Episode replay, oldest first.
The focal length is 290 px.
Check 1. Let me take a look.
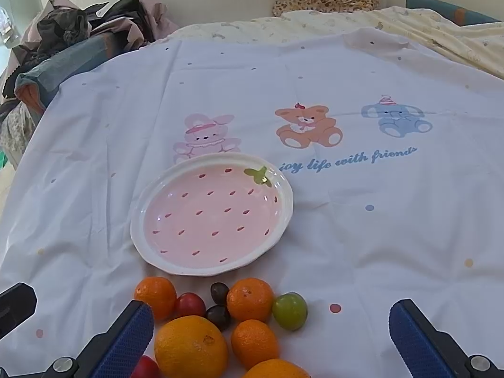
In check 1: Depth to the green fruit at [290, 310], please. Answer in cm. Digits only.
23.8
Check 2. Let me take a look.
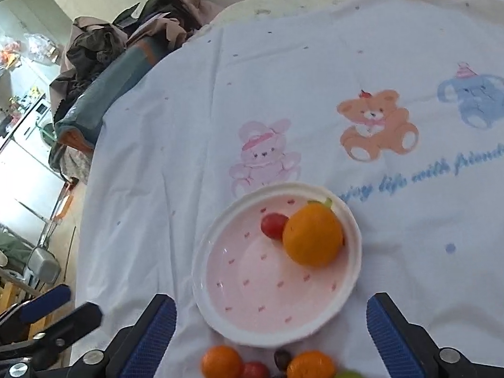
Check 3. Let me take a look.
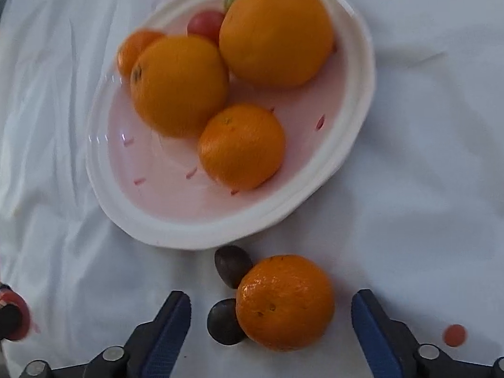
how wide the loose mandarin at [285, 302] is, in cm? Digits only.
4.2
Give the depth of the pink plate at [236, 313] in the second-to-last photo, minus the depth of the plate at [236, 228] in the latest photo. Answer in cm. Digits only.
17.8
